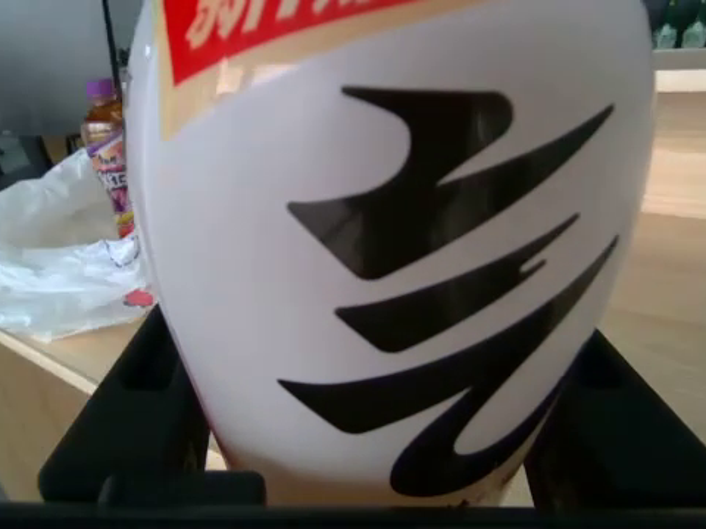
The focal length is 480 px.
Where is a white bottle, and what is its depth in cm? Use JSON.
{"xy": [389, 146], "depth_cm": 5.0}
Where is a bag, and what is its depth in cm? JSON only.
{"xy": [49, 274], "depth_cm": 43.9}
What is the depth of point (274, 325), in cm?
6.1
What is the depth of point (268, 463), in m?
0.076
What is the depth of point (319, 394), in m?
0.065
